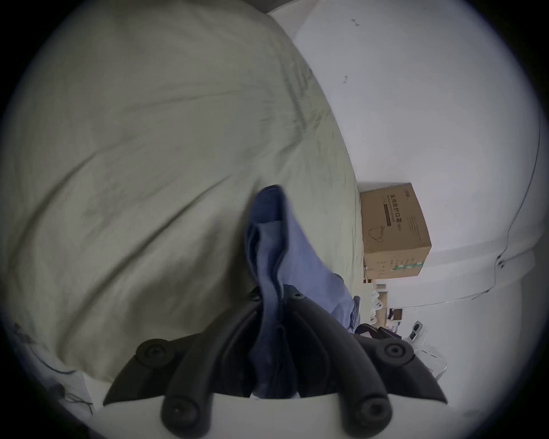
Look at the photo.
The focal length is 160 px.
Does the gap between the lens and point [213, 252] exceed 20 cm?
No

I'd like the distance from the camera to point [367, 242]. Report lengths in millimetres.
1007 mm

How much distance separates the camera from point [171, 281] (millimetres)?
86 mm

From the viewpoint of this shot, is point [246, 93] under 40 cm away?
Yes

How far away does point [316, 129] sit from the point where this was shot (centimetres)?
38.7 cm

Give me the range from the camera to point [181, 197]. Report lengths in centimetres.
9.7 cm

